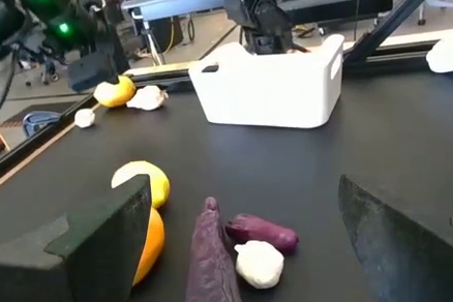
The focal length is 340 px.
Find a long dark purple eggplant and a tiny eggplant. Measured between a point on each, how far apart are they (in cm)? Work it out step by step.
Long dark purple eggplant: pixel (213, 271), depth ≈ 22.6 cm
Tiny eggplant: pixel (267, 233), depth ≈ 26.5 cm
Difference across the image ≈ 4.5 cm
Depth difference = 26.5 - 22.6 = 3.9 cm
Distance = √(difference across the image² + depth difference²) = √(4.5² + 3.9²) = 6.0 cm
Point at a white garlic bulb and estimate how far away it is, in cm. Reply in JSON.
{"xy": [260, 265], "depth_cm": 23.7}
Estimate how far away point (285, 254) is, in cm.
26.9
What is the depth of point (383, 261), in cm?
8.2
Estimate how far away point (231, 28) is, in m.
4.189
